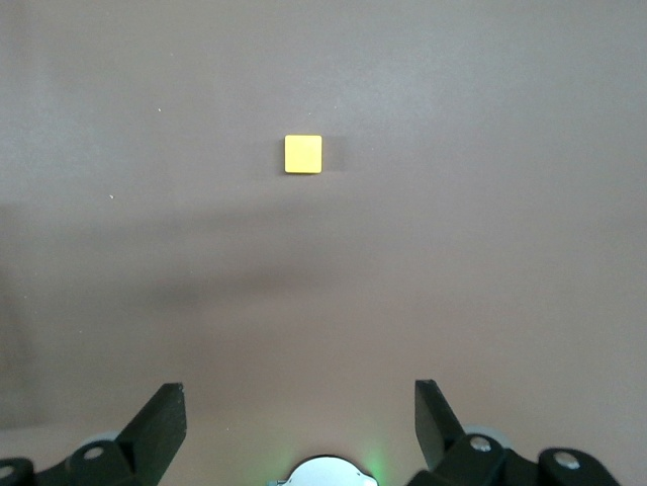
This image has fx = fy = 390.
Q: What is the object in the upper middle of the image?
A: A yellow cube
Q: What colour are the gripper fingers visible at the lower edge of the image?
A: Black
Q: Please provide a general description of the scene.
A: A small yellow cube rests alone on a plain, greyish-brown surface. Two black gripper fingers extend into view from the lower left and lower right, with a rounded white shape and a faint green glow between them. Soft shadows fall across the left part of the surface.
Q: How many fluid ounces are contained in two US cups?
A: Two US cups contain 16 US fluid ounces.
Q: Length of the straight line joining the block at [303, 154] and pixel [61, 199], in inches?
A: 14.9 inches.
Q: The block at [303, 154] is how far from the camera, in inches?
A: 21.8 inches.
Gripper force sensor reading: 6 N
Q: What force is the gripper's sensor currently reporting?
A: 6 N
